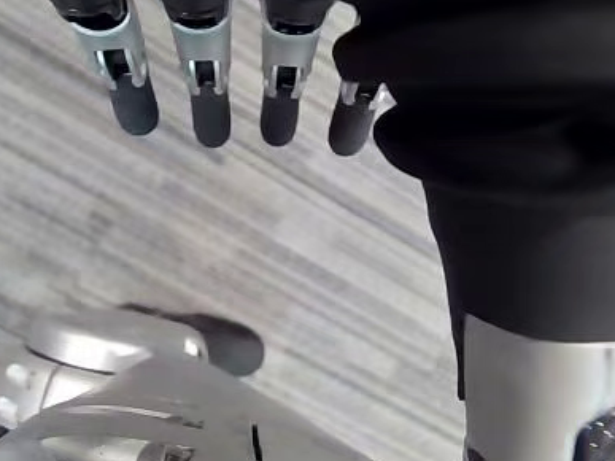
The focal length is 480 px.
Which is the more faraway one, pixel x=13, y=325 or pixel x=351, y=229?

pixel x=351, y=229

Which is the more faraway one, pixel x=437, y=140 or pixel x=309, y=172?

pixel x=309, y=172

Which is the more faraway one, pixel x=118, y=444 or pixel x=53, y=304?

pixel x=53, y=304

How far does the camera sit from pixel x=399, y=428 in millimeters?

about 573 mm

